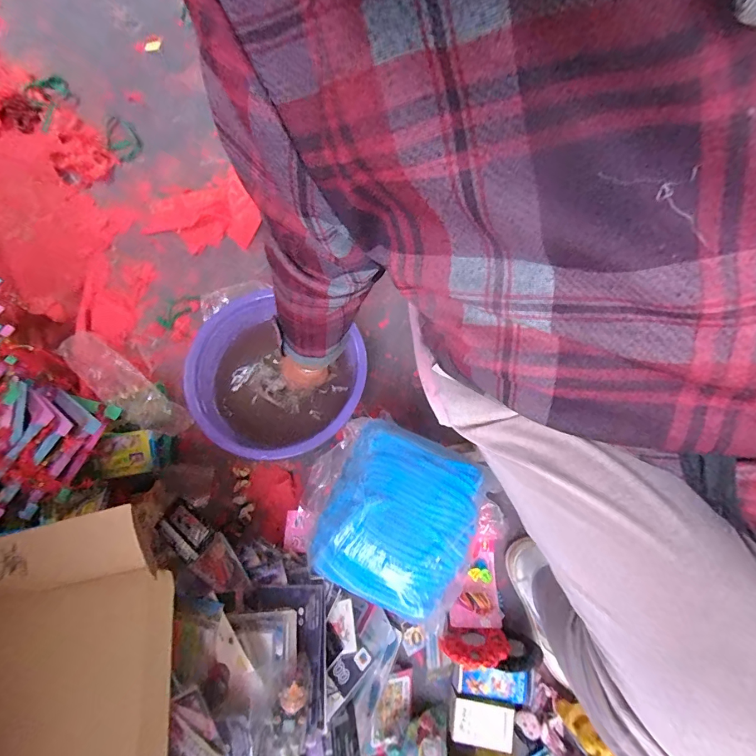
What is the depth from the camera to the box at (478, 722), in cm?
54.9
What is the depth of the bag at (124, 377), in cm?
71.5
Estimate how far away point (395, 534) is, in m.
0.517
